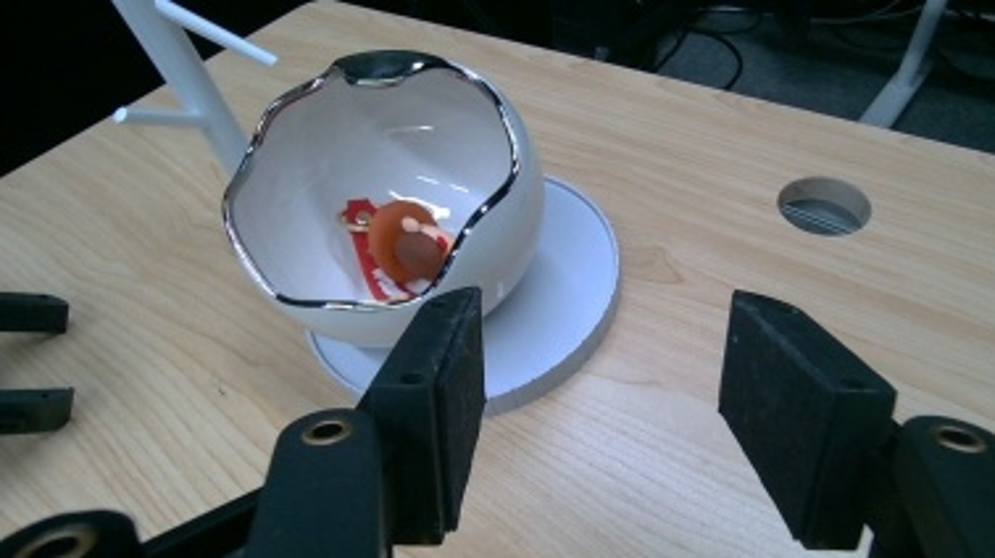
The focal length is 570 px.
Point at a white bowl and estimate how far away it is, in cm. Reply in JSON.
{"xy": [396, 127], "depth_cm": 29.4}
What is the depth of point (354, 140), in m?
0.290
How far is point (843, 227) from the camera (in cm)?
32.4
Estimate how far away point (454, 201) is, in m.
0.289
